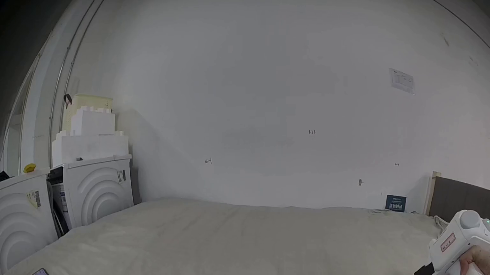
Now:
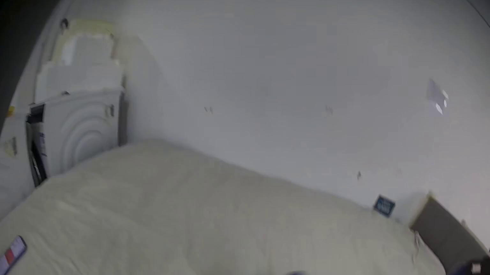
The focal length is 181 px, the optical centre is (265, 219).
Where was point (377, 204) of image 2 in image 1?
[388, 205]
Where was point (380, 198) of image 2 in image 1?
[390, 197]
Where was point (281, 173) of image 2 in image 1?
[287, 203]
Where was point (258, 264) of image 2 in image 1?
[267, 270]
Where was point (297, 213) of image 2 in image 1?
[305, 228]
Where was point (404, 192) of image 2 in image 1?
[410, 184]
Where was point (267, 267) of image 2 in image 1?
[276, 272]
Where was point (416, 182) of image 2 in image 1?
[417, 169]
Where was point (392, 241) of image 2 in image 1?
[411, 230]
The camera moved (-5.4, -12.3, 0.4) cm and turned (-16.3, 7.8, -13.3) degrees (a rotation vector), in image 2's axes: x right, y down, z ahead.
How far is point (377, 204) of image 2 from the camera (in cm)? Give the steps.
Same point in image 1: (388, 205)
Lens distortion: too large to triangulate
Depth by eye: about 111.8 cm
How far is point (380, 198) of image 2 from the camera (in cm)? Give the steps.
Same point in image 1: (390, 197)
Lens distortion: too large to triangulate
Depth by eye: about 109.0 cm
